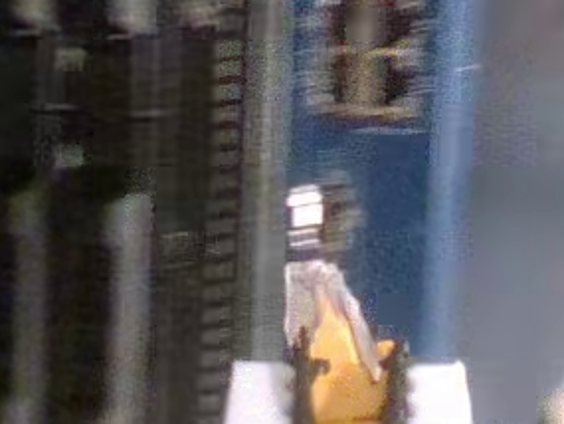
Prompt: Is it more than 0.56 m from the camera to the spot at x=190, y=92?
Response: No.

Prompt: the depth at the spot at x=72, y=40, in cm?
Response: The camera is 31.2 cm from the spot at x=72, y=40.

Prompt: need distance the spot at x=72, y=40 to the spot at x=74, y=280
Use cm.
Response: Straight line: 6.2 cm.

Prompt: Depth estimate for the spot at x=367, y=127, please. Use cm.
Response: Approximately 29.4 cm.

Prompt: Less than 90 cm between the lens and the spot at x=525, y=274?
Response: Yes.

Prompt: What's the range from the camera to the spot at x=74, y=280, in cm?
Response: The spot at x=74, y=280 sits about 31.8 cm away.

